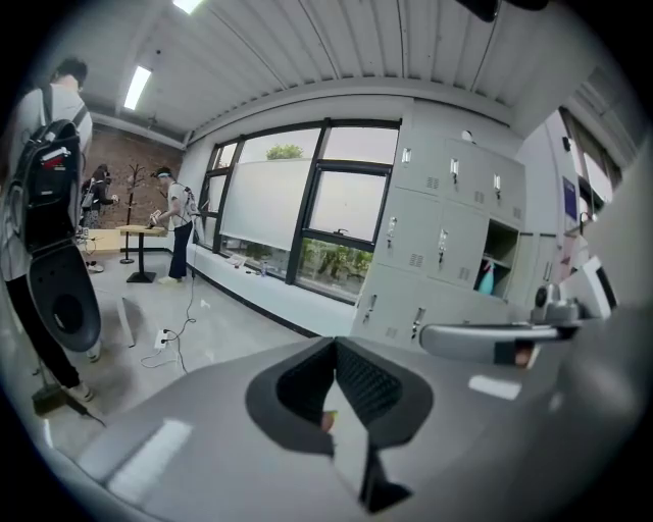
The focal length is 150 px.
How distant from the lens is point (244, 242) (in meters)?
2.104

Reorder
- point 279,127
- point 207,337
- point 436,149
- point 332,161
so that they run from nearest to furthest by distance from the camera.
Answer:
point 436,149 < point 207,337 < point 332,161 < point 279,127

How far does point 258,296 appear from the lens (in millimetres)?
1699

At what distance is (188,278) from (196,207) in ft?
3.612

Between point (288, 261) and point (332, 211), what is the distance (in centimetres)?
79.5

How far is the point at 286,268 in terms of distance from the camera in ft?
6.142

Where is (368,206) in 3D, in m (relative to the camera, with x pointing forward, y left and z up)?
(1.473, -0.407, 0.545)

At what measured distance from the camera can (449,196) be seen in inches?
26.42

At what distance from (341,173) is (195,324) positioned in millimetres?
2169

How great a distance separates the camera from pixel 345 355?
0.091 metres

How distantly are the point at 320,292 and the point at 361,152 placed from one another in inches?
63.98

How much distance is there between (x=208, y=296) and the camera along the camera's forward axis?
5.580 feet

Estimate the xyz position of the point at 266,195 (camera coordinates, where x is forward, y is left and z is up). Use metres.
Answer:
(1.891, 0.822, 0.876)

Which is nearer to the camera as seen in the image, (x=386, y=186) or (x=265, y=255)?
(x=386, y=186)

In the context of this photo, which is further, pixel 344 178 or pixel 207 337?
pixel 344 178

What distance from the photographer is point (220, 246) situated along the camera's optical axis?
2.289 m

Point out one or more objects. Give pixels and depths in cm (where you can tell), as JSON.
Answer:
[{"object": "backpack", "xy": [46, 174]}, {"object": "lockers", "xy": [442, 257], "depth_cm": 70.9}, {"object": "teal bottle", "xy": [487, 278]}]

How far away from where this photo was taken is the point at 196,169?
209.0 cm
